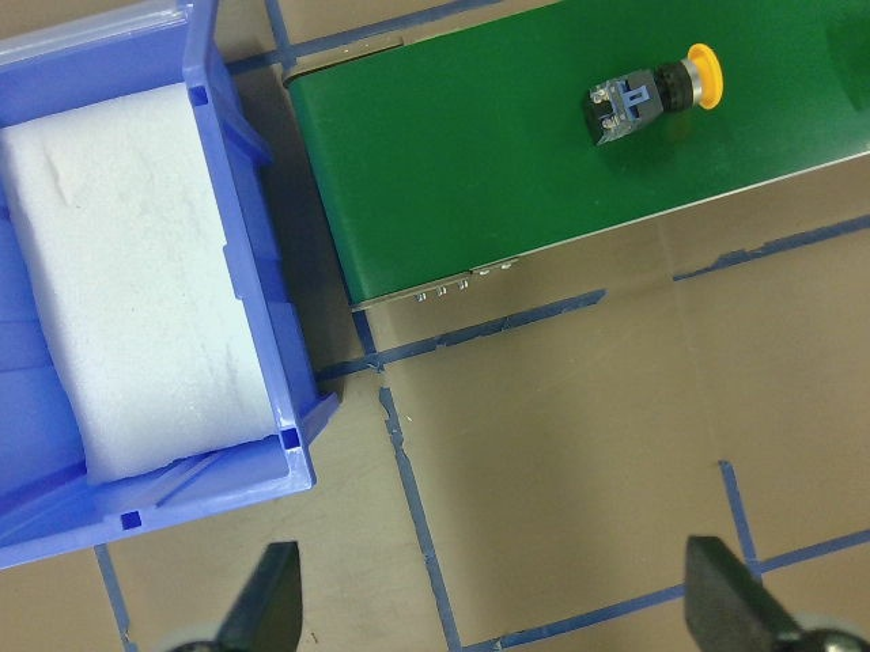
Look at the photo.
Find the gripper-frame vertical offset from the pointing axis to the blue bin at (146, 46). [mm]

212 millimetres up.

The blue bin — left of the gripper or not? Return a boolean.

True

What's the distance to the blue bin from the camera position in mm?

403 millimetres.

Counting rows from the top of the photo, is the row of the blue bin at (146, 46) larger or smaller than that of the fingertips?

Smaller.

